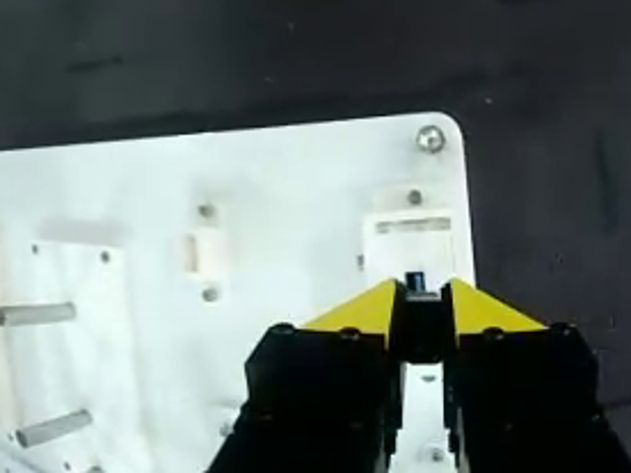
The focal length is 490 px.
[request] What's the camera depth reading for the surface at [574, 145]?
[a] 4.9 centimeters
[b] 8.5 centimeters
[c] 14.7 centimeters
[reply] c
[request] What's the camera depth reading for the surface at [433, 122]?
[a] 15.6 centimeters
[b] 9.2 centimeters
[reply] a
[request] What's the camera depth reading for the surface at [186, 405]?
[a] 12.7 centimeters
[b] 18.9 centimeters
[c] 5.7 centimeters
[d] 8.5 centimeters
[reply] b
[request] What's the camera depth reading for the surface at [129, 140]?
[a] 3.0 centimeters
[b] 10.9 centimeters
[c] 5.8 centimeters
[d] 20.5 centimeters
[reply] d
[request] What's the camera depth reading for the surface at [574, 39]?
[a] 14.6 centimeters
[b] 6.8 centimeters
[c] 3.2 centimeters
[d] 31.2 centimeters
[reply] a
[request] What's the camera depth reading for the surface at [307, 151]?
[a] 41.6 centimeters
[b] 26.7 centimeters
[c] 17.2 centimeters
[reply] c
